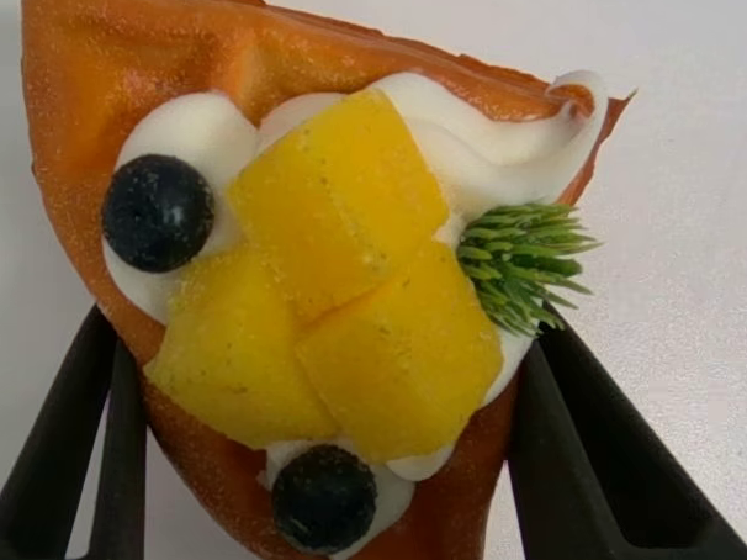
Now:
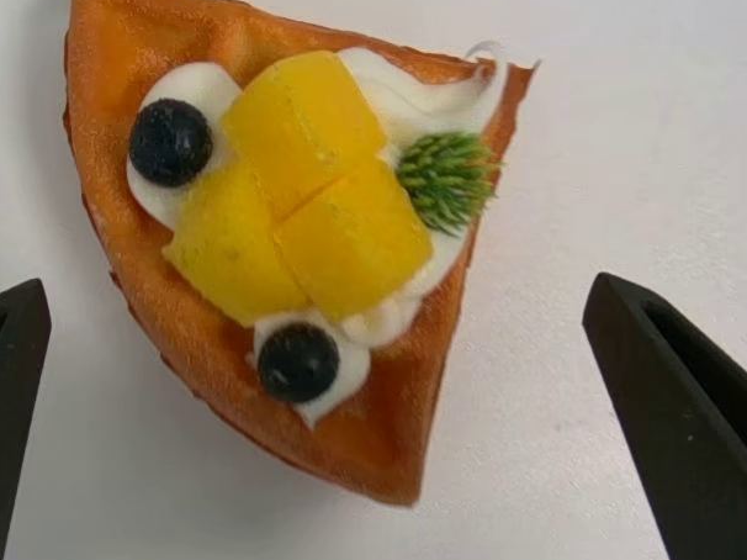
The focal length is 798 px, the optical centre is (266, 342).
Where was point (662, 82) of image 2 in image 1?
[733, 119]
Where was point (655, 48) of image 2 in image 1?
[725, 82]
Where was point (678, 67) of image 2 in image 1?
out of view
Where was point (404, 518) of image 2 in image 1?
out of view
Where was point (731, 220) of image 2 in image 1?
out of view
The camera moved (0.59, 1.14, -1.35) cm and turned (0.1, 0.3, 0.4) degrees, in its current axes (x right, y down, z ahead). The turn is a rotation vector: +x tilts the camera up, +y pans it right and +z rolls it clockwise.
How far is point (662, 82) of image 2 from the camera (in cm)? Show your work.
In image 1: (733, 119)
Lens distortion: small
With the camera's turn undone = (733, 119) rotated by (-0.1, -0.3, -0.4) degrees = (726, 118)
Disparity in x = 726 - 662 = 64 px
Pixels from centre = 726 - 266 = 460 px
Depth = (focal length * move right - pixels from centre * move ahead) / disparity = (798 * 0.59 - 460 * (-1.35)) / 64 = (470.82 - (-621)) / 64 = 1091.82 / 64 = 17.1 cm
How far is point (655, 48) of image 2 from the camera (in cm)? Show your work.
In image 1: (725, 82)
Lens distortion: small
With the camera's turn undone = (725, 82) rotated by (-0.1, -0.3, -0.4) degrees = (717, 81)
Disparity in x = 717 - 655 = 62 px
Pixels from centre = 717 - 266 = 451 px
Depth = (focal length * move right - pixels from centre * move ahead) / disparity = (798 * 0.59 - 451 * (-1.35)) / 62 = (470.82 - (-608.85)) / 62 = 1079.67 / 62 = 17.4 cm
